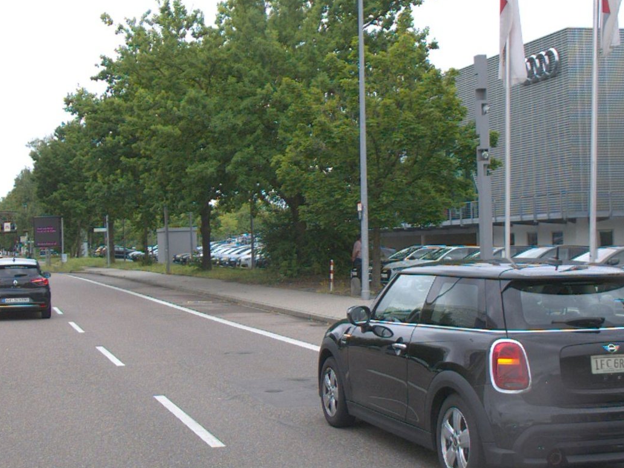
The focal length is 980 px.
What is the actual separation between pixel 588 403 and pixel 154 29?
30707mm

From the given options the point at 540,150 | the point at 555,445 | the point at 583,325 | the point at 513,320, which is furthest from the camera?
the point at 540,150

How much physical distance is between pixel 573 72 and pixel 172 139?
24.4m

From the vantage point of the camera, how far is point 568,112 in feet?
169

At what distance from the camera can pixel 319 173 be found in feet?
107

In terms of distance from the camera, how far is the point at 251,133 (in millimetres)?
37775

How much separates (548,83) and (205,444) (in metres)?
48.1

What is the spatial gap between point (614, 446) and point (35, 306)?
1856 centimetres

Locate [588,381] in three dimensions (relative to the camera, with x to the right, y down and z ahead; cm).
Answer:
(155, 79, 558)

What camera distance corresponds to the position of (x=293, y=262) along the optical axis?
3697 centimetres

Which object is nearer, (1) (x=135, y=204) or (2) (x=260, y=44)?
(2) (x=260, y=44)

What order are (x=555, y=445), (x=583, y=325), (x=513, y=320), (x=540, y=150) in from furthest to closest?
(x=540, y=150), (x=583, y=325), (x=513, y=320), (x=555, y=445)

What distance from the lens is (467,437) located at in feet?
20.2

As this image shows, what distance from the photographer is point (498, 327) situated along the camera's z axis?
257 inches

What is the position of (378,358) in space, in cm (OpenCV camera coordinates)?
(52, 93, 774)

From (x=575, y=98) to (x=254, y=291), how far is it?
25.8 meters

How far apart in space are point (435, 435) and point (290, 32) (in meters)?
29.4

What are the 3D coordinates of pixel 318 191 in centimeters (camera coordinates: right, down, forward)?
(17, -116, 2812)

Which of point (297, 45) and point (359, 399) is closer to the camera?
point (359, 399)

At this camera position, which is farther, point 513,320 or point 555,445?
point 513,320

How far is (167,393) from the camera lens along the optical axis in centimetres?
1107

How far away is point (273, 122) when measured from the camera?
33.7m

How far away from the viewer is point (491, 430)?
5.92 m
